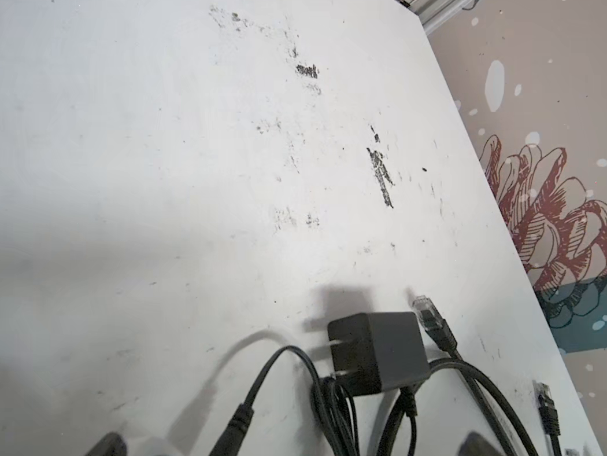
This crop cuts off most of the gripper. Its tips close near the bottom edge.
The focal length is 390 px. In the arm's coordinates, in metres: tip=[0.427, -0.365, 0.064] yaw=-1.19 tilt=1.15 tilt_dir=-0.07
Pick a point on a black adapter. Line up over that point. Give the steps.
Black adapter: at (378, 353)
Spot straight below the gripper: (170, 455)
Error right in the image ~ 0.085 m
Error up in the image ~ 0.038 m
Image right, in the arm's axes = (cos(yaw), sin(yaw)) = (cos(-1.19), sin(-1.19)) = (0.372, -0.928)
Image up, in the arm's axes = (-sin(yaw), cos(yaw)) = (0.928, 0.372)
Move = error right * image right + error up * image up = 0.085 * (0.372, -0.928) + 0.038 * (0.928, 0.372) = (0.067, -0.065) m
Target = tip + move = (0.427, -0.365) + (0.067, -0.065) = (0.494, -0.430) m
Distance to move = sqrt(0.067**2 + (-0.065)**2) = 0.093 m
Already lined up (within 0.02 m)? 0.093 >= 0.02, so no
